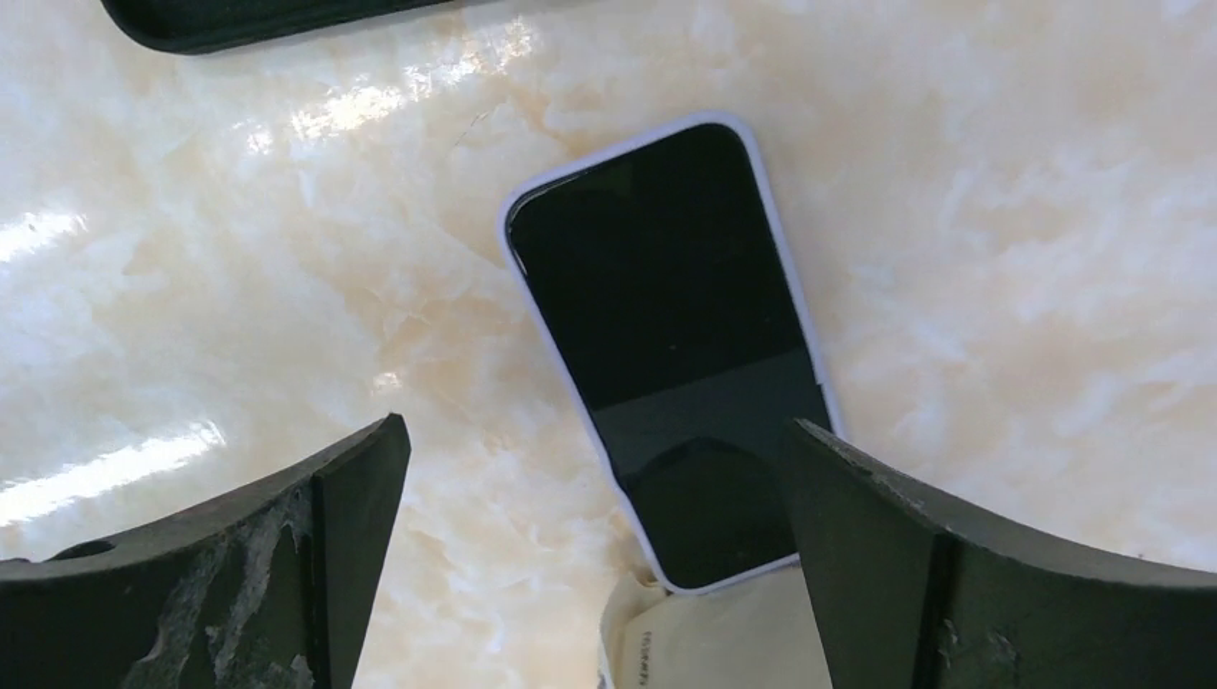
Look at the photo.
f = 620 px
The distance between the lens and the dark phone is 182 mm.
The dark phone is approximately 72 mm in width.
